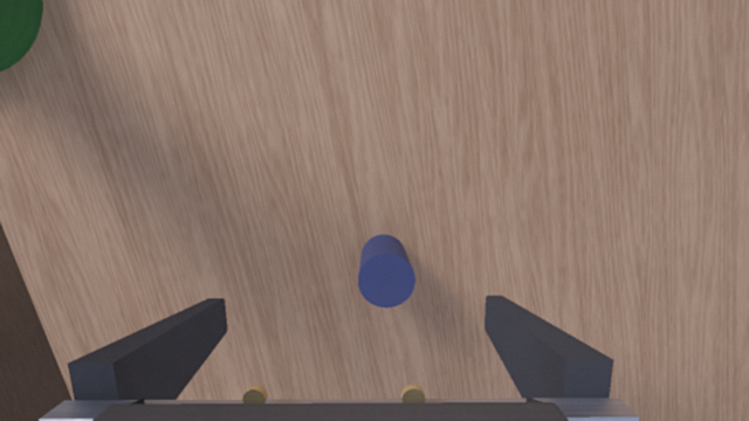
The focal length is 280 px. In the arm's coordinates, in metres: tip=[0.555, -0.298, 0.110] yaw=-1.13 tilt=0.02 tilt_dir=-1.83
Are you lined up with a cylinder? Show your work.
Cylinder: pixel (385, 271)
Where the gripper would land: (361, 261)
Offset right in the image ≈ 0.014 m
Offset up in the image ≈ 0.008 m (measured in the arm's xy plane; from this camera angle, the point appears below the landing spot)
Image right, in the arm's axes = (cos(yaw), sin(yaw)) = (cos(-1.13), sin(-1.13)) = (0.427, -0.904)
Image up, in the arm's axes = (-sin(yaw), cos(yaw)) = (0.904, 0.427)
Move = offset right · image right + offset up · image up = 0.014 · (0.427, -0.904) + 0.008 · (0.904, 0.427) = (0.013, -0.009) m
New position = tip + move = (0.555, -0.298) + (0.013, -0.009) = (0.568, -0.307) m
Distance to move = √(0.013² + (-0.009)²) = 0.016 m
Lined up (within 0.02 m)? 0.016 < 0.02, so yes
